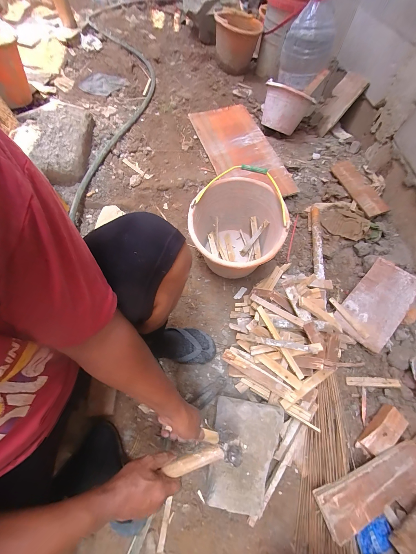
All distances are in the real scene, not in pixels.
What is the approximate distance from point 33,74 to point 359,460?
2.337 meters

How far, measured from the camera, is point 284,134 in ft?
3.763

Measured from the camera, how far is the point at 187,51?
164.3cm

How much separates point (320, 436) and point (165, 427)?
0.422 metres

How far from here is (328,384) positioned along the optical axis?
635mm

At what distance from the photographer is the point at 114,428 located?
0.610 m

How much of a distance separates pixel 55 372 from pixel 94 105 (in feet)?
4.771

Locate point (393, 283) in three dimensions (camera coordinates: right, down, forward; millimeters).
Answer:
(646, 22, 749)

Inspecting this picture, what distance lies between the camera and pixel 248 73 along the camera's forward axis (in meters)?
1.767

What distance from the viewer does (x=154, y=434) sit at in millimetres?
618

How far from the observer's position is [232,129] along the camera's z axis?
3.821 ft

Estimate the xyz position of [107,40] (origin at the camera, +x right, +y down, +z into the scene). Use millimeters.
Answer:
(-694, -1644, 1492)

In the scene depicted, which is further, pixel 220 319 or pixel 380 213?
pixel 380 213

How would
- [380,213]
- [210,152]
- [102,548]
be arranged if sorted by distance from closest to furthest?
[102,548], [380,213], [210,152]

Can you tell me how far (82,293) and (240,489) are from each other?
54.0 cm

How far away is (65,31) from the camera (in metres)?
1.549

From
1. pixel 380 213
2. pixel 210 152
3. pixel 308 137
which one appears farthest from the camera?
pixel 308 137

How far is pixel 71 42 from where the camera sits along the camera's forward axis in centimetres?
144.7

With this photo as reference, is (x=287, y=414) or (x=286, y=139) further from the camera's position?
(x=286, y=139)

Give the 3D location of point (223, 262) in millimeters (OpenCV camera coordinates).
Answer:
(40, -37, 570)

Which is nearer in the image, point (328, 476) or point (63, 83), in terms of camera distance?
point (328, 476)

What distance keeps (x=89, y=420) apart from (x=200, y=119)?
1457 mm

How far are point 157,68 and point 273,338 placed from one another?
2.035 m
